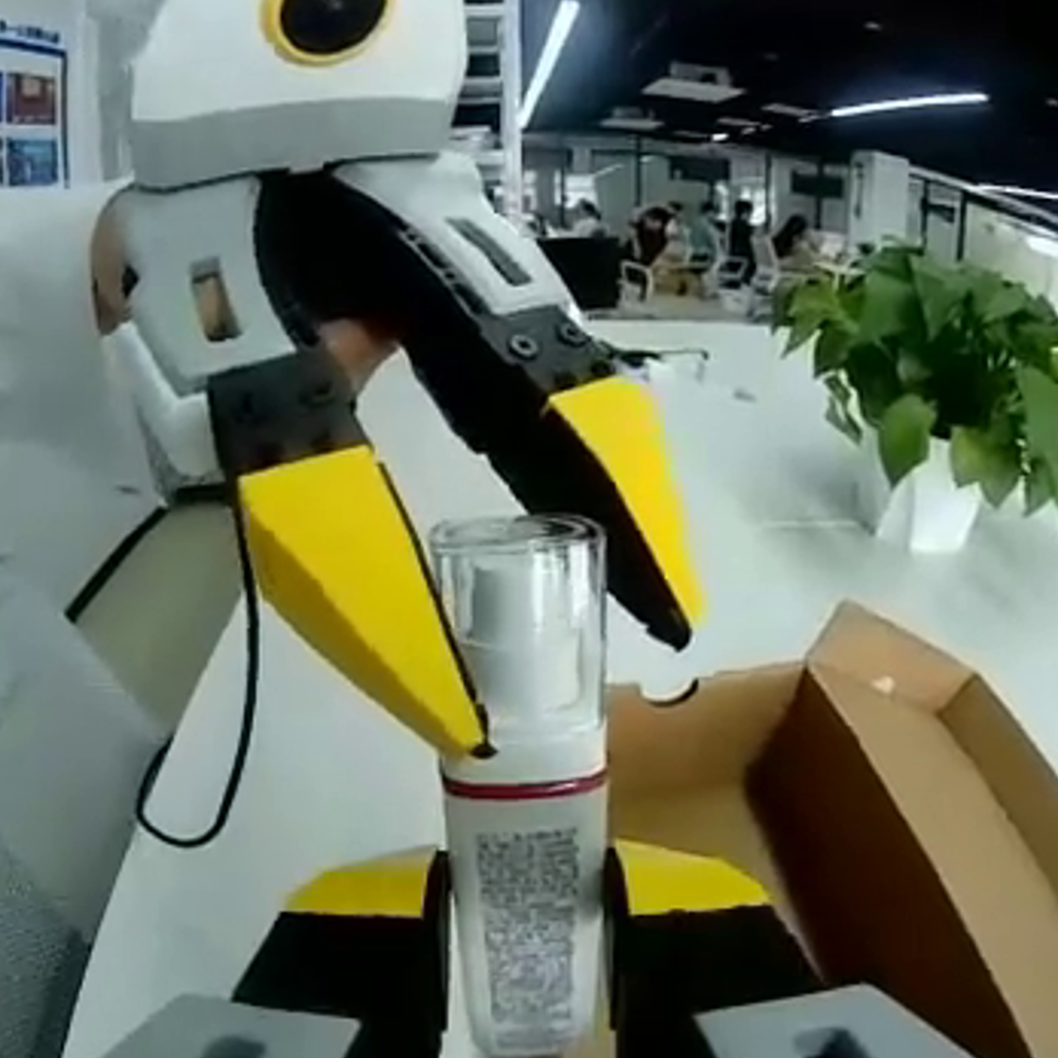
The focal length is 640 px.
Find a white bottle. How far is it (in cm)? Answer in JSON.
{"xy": [522, 580], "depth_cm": 9.1}
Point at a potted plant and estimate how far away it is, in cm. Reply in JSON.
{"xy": [983, 388], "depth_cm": 42.2}
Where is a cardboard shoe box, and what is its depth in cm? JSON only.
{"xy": [940, 876], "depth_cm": 19.0}
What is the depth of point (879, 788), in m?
0.235
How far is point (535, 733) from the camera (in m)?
0.093
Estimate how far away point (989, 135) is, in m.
3.603
